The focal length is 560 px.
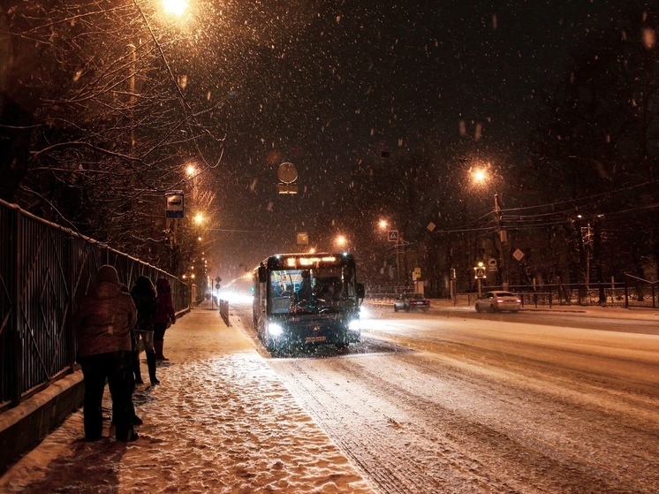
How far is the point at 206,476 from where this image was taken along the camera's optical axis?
4762 millimetres

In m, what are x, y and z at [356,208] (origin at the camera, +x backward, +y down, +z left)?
(-65.94, -4.61, -3.19)

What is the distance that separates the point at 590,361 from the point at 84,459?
394 inches

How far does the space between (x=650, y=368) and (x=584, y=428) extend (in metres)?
5.25

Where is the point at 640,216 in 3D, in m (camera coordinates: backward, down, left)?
(-38.34, -2.13, -21.46)

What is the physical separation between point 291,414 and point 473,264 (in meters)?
61.6

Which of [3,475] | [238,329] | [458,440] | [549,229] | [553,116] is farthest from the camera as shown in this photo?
[549,229]

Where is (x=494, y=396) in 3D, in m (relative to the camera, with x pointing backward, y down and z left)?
(-8.28, 2.22, -2.45)

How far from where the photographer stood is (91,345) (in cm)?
566

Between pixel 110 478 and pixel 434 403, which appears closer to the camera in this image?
pixel 110 478

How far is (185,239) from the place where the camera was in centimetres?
3869

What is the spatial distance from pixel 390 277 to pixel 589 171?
36622 millimetres

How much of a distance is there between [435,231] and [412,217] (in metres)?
2.74

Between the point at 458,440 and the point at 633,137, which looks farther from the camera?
the point at 633,137

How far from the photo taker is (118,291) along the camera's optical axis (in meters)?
5.90

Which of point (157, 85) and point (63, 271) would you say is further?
point (157, 85)

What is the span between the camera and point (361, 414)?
24.1 feet

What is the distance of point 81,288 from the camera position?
27.6 ft

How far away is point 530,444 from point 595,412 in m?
1.87

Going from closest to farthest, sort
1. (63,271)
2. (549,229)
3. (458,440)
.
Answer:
(458,440) → (63,271) → (549,229)

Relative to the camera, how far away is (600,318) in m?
28.2

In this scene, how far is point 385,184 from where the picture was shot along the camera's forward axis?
6100 centimetres

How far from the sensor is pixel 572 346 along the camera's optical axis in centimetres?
1438
